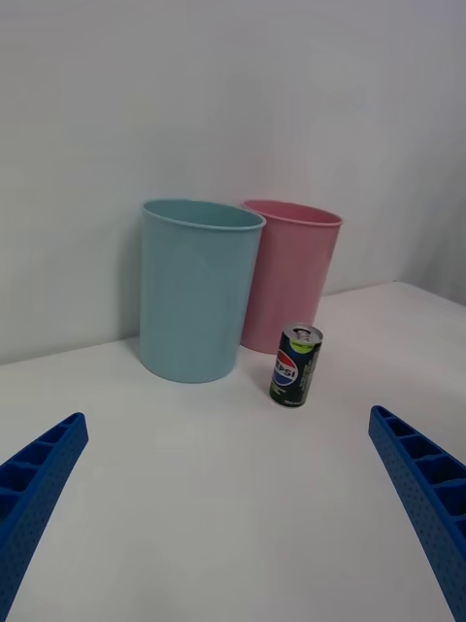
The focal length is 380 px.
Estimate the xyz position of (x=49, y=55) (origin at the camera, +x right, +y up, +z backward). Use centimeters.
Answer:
(-19.9, 28.1, -41.2)

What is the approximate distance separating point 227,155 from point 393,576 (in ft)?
1.83

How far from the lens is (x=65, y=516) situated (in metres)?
0.32

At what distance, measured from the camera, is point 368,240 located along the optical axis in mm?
906

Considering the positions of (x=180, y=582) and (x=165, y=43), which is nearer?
(x=180, y=582)

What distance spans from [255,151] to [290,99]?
0.338 ft

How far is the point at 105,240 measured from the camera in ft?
1.72

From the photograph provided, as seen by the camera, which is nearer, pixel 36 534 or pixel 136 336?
pixel 36 534

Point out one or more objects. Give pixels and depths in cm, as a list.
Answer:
- can [296, 363]: 47.0 cm

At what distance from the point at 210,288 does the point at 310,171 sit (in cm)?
37.5

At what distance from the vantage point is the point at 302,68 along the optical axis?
60.8 cm

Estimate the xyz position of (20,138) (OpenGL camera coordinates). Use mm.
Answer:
(-237, 196, -425)

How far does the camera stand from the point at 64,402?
44.5 centimetres

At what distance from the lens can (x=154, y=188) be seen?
537 mm

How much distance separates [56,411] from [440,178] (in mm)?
1018

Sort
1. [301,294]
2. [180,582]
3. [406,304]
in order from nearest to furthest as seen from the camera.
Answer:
[180,582], [301,294], [406,304]

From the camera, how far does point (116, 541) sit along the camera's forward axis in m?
0.30

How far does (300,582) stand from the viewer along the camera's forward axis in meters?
0.29
